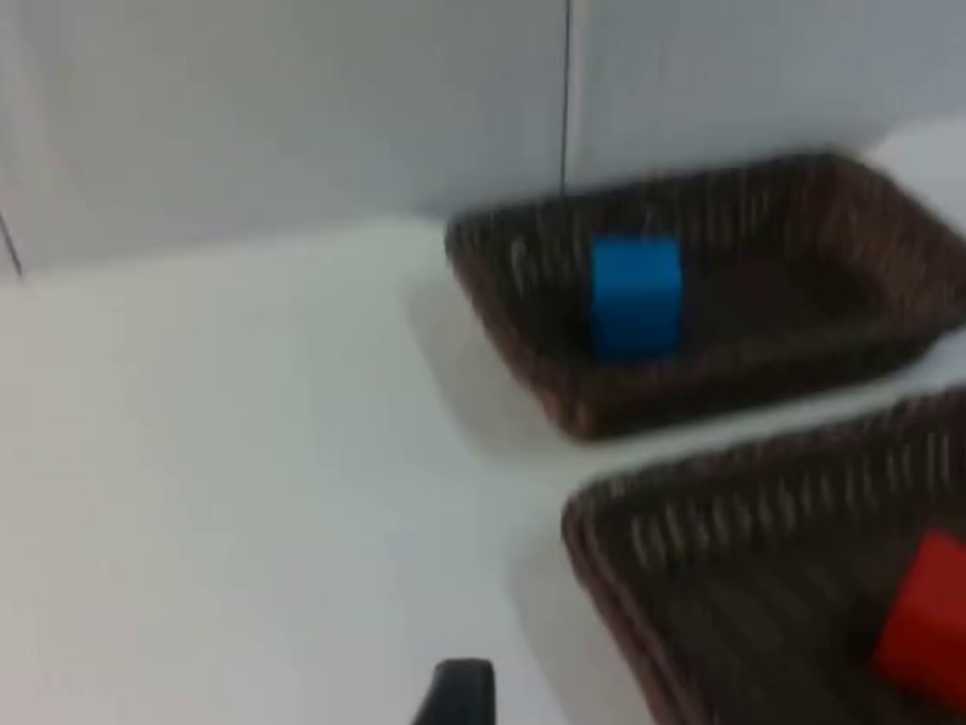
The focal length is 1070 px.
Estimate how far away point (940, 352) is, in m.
0.666
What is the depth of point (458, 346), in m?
0.675
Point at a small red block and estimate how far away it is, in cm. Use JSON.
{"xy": [959, 619], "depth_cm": 43.6}
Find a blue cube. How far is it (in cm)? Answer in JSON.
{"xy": [638, 271], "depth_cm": 61.2}
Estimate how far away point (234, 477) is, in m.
0.587
